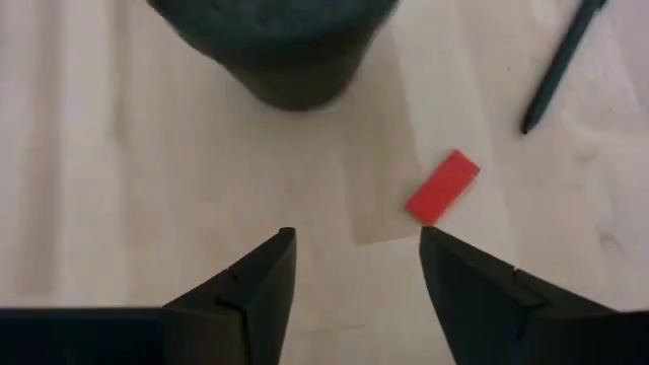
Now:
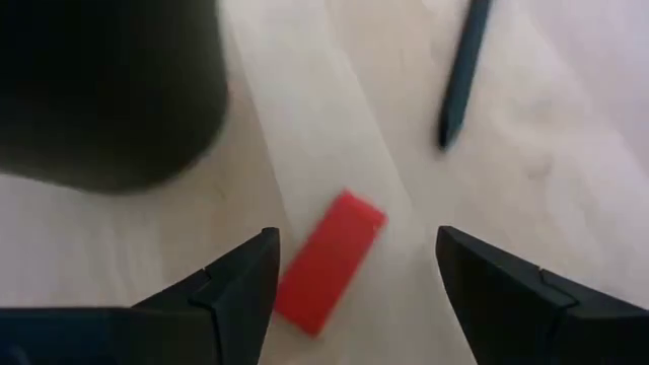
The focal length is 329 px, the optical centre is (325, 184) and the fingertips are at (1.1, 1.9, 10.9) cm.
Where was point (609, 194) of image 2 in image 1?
[632, 181]
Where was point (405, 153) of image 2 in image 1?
[498, 132]
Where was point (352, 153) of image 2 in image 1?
[464, 127]
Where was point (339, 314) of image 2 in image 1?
[443, 219]
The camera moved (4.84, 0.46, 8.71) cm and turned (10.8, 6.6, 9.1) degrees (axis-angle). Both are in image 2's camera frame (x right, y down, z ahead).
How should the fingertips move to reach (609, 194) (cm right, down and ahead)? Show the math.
In image 1: (632, 181)
Lens distortion: small
With the camera's turn undone = (632, 181) rotated by (-10.8, -6.6, -9.1) degrees = (569, 199)
Disparity in x = 569 − 609 = -40 px
Pixels from centre = 569 − 325 = 244 px
Depth = (focal length × move right − pixels from centre × move ahead) ÷ disparity = (329 × 4.84 − 244 × 8.71) ÷ (-40) = (1592.36 − 2125.24) ÷ (-40) = -532.88 ÷ (-40) = 13.3 cm
Right of the camera = (x − centre x) × depth ÷ focal length = (609 − 325) × 13.3 ÷ 329 = 11.5 cm
Down from the camera = (y − centre y) × depth ÷ focal length = (194 − 184) × 13.3 ÷ 329 = 0.4 cm
Offset = (right, down, depth) − fingertips = (11.5, 0.4, 13.3) − (1.1, 1.9, 10.9) = (10.4, -1.5, 2.4) cm
Between the fingers? no
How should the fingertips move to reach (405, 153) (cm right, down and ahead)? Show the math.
In image 1: (498, 132)
Lens distortion: small
With the camera's turn undone = (498, 132) rotated by (-10.8, -6.6, -9.1) degrees = (445, 173)
Disparity in x = 445 − 405 = 40 px
Pixels from centre = 445 − 325 = 120 px
Depth = (focal length × move right − pixels from centre × move ahead) ÷ disparity = (329 × 4.84 − 120 × 8.71) ÷ 40 = (1592.36 − 1045.2) ÷ 40 = 547.16 ÷ 40 = 13.7 cm
Right of the camera = (x − centre x) × depth ÷ focal length = (405 − 325) × 13.7 ÷ 329 = 3.3 cm
Down from the camera = (y − centre y) × depth ÷ focal length = (153 − 184) × 13.7 ÷ 329 = -1.3 cm
Offset = (right, down, depth) − fingertips = (3.3, -1.3, 13.7) − (1.1, 1.9, 10.9) = (2.2, -3.2, 2.8) cm
Between the fingers? no
